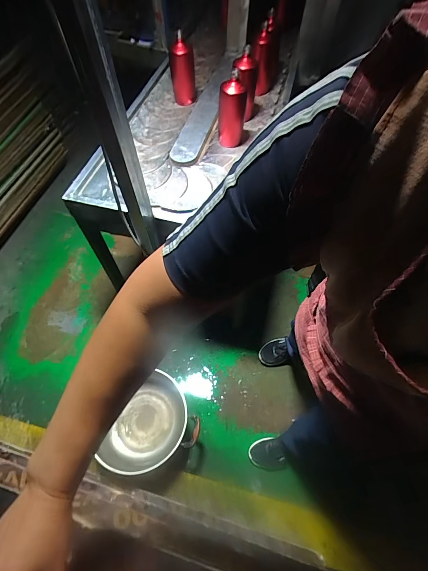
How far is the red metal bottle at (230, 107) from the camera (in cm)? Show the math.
Opposite edges: (236, 67), (229, 148)
Physical size ≈ 25.3 cm
Apparent size = √((236 - 229)² + (148 - 67)²) = 81 px
Focal length ≈ 310 px
Distance = focal length · physical size / apparent size = 310 · 25.3 / 81 = 96.8 cm
